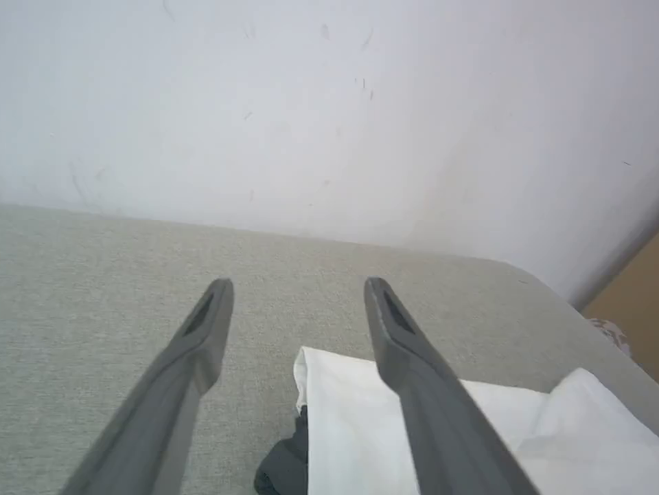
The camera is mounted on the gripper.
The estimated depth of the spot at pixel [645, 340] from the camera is 34.2 inches.
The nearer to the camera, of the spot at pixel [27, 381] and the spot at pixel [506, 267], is the spot at pixel [27, 381].
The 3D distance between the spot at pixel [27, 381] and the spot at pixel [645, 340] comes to 47.4 inches.
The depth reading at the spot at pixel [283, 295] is 13.4 inches.
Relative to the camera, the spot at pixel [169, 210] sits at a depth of 21.2 inches.
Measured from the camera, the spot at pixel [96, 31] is 14.7 inches away.
